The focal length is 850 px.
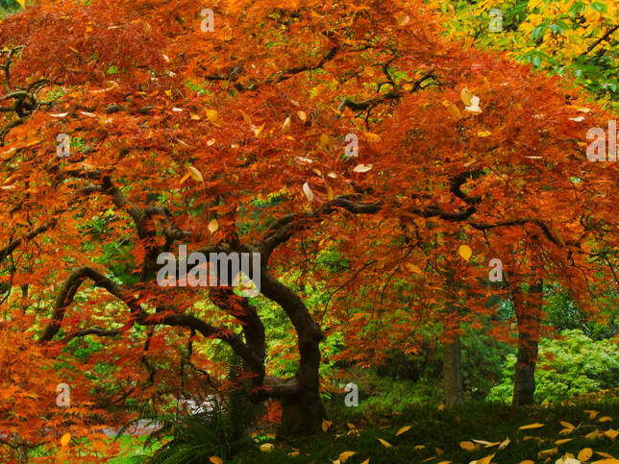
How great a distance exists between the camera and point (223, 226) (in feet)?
16.8

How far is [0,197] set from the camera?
15.2 feet

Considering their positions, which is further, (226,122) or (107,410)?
(107,410)

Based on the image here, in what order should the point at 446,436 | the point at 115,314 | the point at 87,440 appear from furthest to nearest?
the point at 115,314 > the point at 446,436 > the point at 87,440

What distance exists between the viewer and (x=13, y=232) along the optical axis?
4926 mm

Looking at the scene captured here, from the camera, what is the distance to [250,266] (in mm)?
5338

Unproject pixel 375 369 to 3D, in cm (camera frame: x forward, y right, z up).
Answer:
(1064, 81, -171)

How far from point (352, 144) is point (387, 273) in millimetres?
1051

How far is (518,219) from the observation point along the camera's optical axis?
506 centimetres

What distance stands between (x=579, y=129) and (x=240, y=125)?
1909 millimetres

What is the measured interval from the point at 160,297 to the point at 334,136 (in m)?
1.37

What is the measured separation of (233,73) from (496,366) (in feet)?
21.5

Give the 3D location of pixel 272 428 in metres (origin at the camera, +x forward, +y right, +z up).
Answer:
(6.30, -0.28, -1.48)

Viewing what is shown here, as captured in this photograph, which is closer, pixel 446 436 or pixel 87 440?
pixel 87 440

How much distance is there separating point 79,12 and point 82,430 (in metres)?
2.60

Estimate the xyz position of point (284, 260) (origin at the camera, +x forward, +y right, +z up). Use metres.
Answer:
(6.40, -0.20, -0.22)

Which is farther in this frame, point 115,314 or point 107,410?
point 115,314

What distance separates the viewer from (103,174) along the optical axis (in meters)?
5.09

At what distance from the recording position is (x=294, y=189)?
15.2 feet

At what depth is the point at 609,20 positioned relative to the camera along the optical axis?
21.2 feet

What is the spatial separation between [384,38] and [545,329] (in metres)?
2.28

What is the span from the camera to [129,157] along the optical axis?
491 centimetres

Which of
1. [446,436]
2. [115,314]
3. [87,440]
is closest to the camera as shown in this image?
[87,440]
